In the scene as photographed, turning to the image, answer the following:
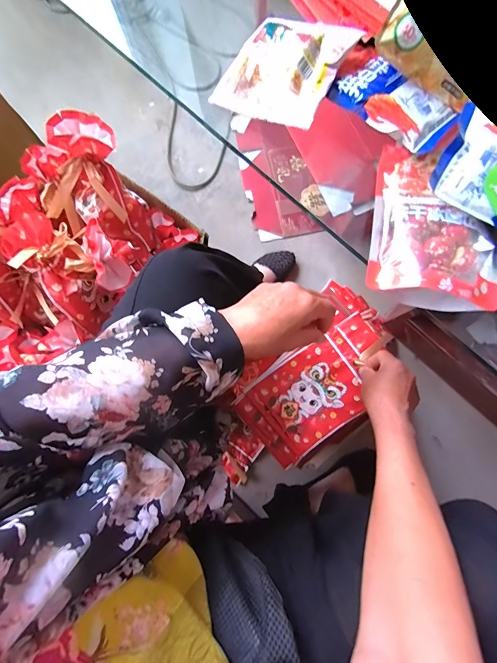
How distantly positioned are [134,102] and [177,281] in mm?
893

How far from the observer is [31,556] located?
19.2 centimetres

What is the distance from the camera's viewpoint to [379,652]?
22.5 cm

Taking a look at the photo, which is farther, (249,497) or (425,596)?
(249,497)

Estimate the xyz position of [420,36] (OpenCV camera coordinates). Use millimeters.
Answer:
(164, -282, 306)

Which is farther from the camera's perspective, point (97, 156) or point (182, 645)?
point (97, 156)

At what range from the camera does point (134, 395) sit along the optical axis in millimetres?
269

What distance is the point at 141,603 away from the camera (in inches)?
10.13

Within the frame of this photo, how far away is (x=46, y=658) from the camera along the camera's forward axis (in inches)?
7.55

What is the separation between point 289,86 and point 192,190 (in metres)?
0.585

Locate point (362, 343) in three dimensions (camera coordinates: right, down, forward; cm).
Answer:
(19.3, 2.0, 54.0)

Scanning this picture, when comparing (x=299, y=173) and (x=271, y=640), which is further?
(x=299, y=173)

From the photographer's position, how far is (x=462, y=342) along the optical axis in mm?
645

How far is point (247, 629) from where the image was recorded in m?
0.289

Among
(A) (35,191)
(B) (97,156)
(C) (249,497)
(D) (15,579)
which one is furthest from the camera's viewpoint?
(C) (249,497)

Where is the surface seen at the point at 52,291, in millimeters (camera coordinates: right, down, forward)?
(-259, -53, 423)

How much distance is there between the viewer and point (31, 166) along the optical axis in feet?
1.577

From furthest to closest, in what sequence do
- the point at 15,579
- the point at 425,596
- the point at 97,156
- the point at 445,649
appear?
the point at 97,156 → the point at 425,596 → the point at 445,649 → the point at 15,579

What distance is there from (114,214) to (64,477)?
342 mm

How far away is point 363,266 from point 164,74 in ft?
2.624

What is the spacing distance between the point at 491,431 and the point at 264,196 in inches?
31.21

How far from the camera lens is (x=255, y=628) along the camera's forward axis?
0.942ft

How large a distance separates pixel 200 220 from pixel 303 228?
0.272 metres
